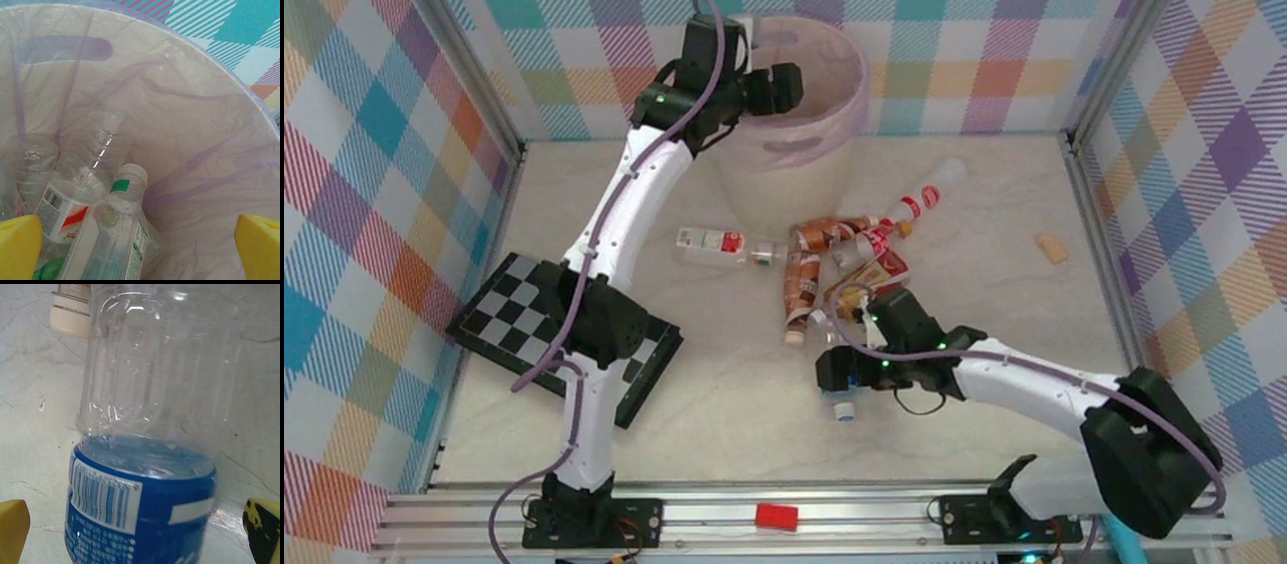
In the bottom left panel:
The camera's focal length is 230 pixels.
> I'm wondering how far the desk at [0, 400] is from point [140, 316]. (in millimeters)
About 150 mm
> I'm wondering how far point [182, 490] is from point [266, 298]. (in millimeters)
About 96 mm
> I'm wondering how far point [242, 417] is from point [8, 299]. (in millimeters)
About 204 mm
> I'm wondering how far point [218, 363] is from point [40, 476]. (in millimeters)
About 158 mm
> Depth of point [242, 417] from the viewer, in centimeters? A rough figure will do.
About 11 cm
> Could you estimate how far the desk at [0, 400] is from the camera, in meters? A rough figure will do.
About 0.20 m
